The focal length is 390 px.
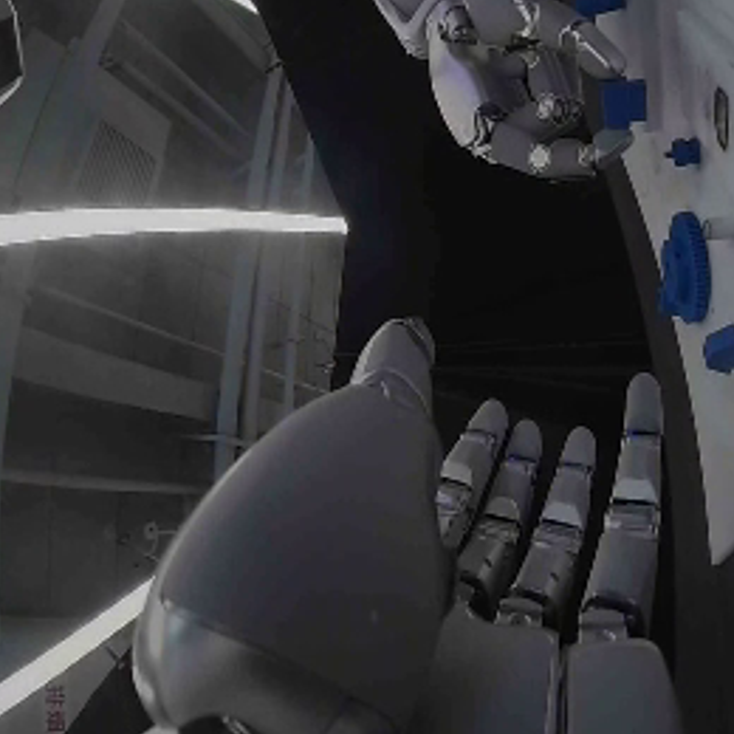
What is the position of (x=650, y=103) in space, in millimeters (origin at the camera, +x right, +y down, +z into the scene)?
(182, -134, 185)

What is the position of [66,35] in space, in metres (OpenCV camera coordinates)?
(-2.050, -1.829, 1.767)

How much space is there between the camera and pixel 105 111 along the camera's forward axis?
192.5cm

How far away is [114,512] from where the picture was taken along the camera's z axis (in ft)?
7.256

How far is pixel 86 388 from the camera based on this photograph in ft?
5.374

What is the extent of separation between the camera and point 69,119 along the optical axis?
1.735m

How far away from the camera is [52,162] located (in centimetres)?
167.7

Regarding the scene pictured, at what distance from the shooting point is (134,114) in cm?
207.5

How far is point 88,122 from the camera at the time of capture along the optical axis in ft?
6.051

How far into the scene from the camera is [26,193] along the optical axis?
1.581 m

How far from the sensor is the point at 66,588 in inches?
75.56
